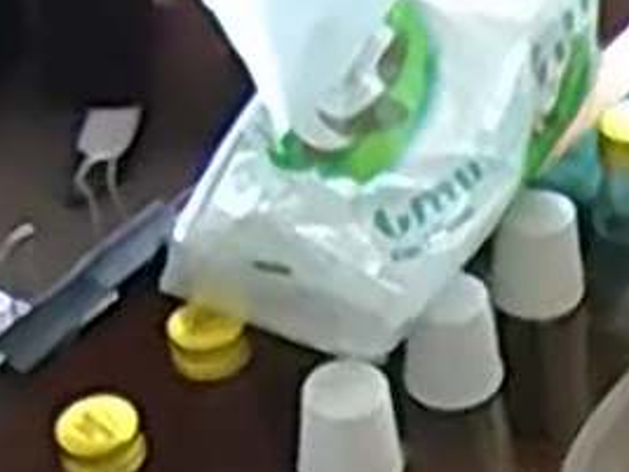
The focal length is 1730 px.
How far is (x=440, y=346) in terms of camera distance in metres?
0.648

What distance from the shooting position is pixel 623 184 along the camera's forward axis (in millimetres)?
732

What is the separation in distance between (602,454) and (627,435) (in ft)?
0.193

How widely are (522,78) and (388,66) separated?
64mm

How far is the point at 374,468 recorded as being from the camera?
24.71 inches

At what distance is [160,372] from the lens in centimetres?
65.1

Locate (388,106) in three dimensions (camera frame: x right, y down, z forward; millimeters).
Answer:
(26, -46, 617)

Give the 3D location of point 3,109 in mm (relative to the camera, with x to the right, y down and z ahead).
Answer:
(-484, -198, 2779)

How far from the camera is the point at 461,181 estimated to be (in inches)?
24.59

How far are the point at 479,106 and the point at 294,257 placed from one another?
9.4 cm

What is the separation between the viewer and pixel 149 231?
0.683 metres

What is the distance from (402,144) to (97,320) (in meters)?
0.132

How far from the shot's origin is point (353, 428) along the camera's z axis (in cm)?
62.0

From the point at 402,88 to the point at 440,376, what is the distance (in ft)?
0.374

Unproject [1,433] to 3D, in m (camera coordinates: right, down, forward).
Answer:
(-0.111, 0.071, 0.633)

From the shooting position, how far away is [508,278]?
688mm

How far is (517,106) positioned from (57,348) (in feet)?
0.633

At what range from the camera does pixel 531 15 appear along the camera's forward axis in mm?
673
